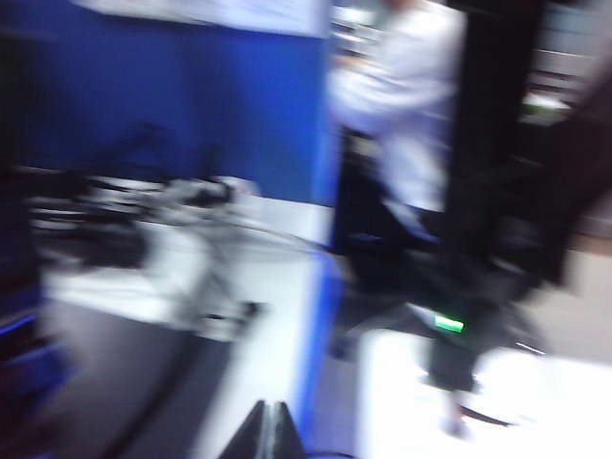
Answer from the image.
The spot at (66,182) is at a depth of twenty-two inches.
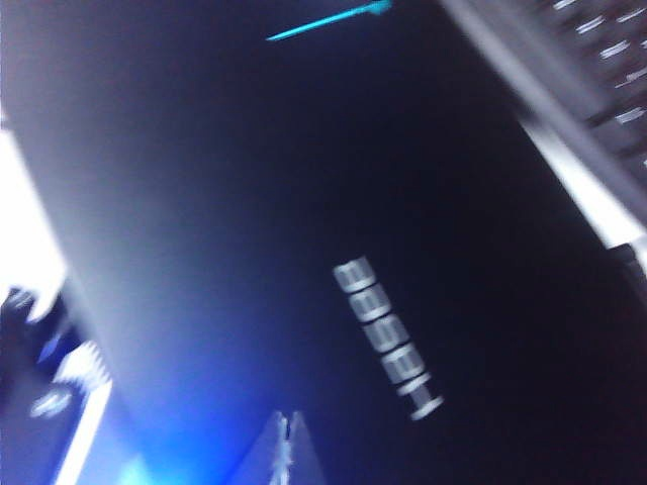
The spot at (630,173) is at a depth of ten inches.
